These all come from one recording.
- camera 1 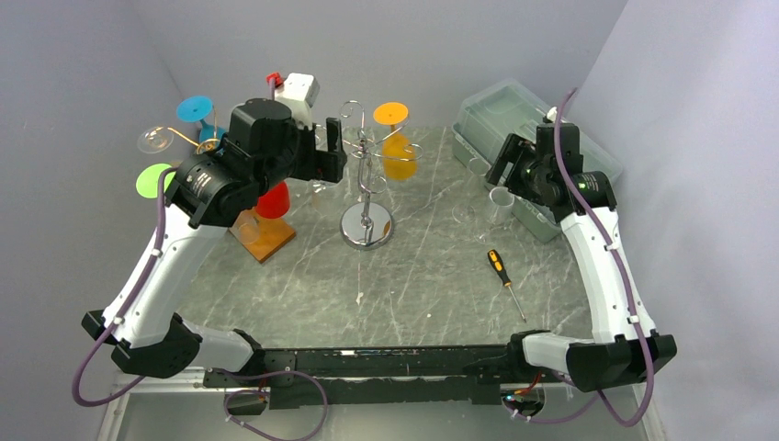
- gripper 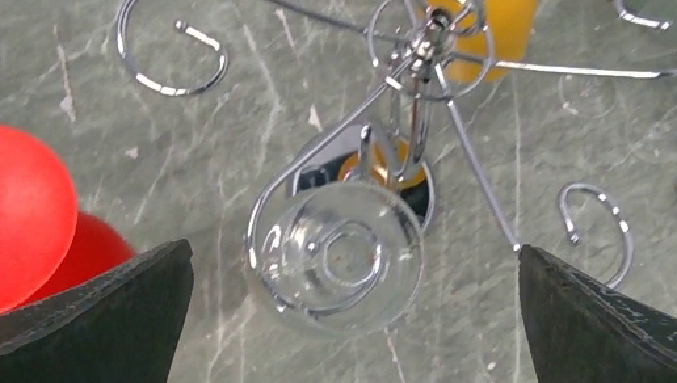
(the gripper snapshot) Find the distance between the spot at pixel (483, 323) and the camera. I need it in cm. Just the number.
53.8
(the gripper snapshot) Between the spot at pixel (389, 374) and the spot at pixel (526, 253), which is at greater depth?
spot at pixel (389, 374)
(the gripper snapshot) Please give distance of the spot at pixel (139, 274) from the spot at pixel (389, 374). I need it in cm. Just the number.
43.9
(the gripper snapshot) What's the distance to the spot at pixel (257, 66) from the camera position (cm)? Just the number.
58.6
